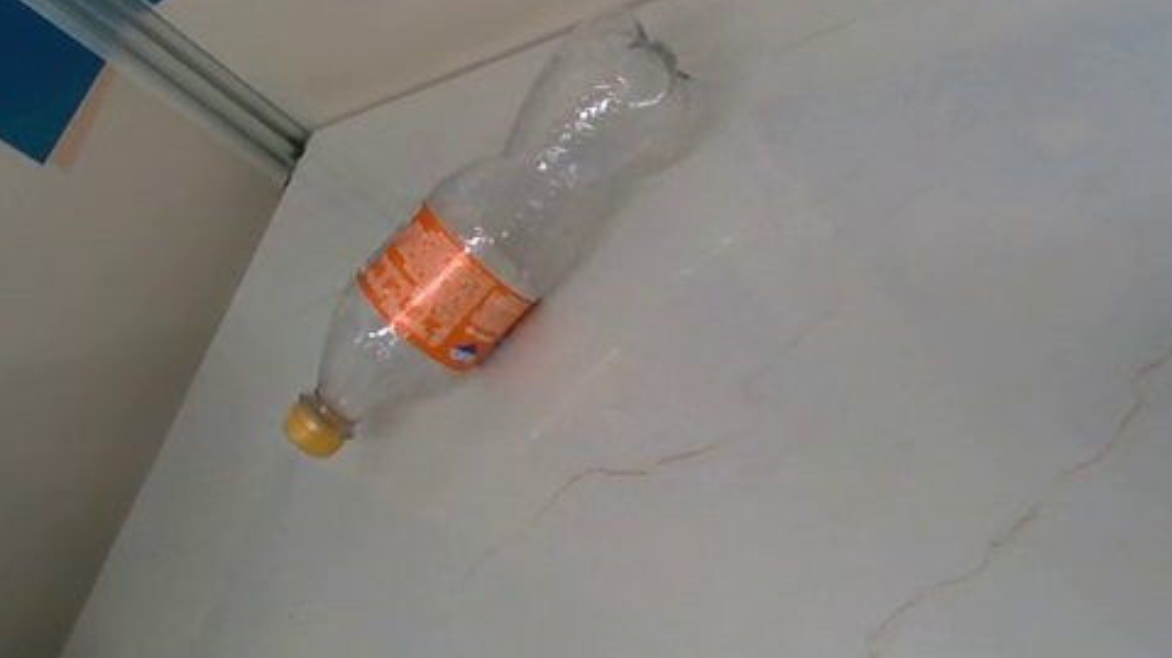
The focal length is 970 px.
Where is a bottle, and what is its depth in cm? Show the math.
Location: (608, 121)
Edges: (306, 451), (666, 47)
Size in the image = √((666 − 306)² + (451 − 47)²) = 541 px
True size ≈ 25.6 cm
Distance from the camera = focal length × true size ÷ size in the image = 970 × 25.6 ÷ 541 = 45.9 cm
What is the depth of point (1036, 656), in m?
0.263
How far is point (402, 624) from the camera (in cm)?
42.3
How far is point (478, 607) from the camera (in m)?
0.401
